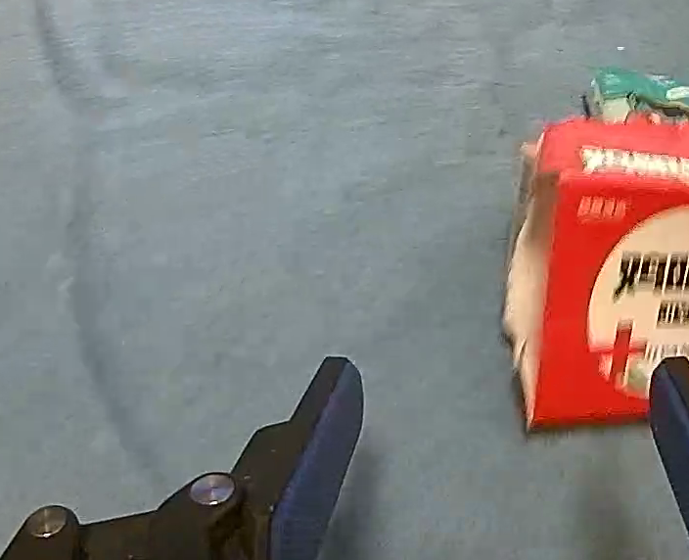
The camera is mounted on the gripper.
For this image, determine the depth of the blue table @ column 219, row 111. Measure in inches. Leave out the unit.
8.7
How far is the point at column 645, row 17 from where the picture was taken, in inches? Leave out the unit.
10.7
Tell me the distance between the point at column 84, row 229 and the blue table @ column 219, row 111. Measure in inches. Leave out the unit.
2.7
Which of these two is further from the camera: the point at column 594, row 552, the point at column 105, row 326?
point at column 105, row 326
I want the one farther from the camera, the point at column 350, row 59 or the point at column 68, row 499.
point at column 350, row 59
